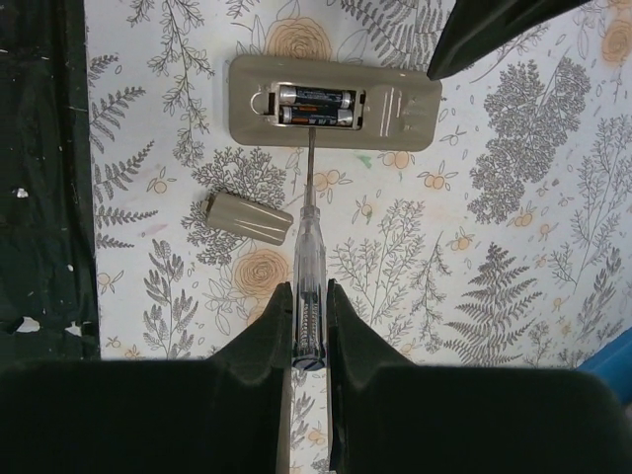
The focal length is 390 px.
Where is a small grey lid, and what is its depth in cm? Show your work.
Location: (233, 214)
Edges: (203, 206), (287, 229)
Span in pixels = sqrt((287 - 203)^2 + (229 - 206)^2) = 87 px
Real span ≈ 5.8 cm
Depth = focal length * real span / span in pixels = 390 * 5.8 / 87 = 26.0 cm
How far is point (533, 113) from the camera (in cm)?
28.4
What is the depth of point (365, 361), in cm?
7.5
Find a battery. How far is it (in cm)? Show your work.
Location: (301, 96)
Edges: (279, 94), (351, 99)
Span in pixels = sqrt((351 - 279)^2 + (99 - 94)^2) = 72 px
Real span ≈ 4.2 cm
Depth = focal length * real span / span in pixels = 390 * 4.2 / 72 = 22.8 cm
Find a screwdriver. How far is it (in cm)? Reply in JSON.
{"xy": [310, 288], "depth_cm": 12.8}
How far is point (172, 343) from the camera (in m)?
0.282
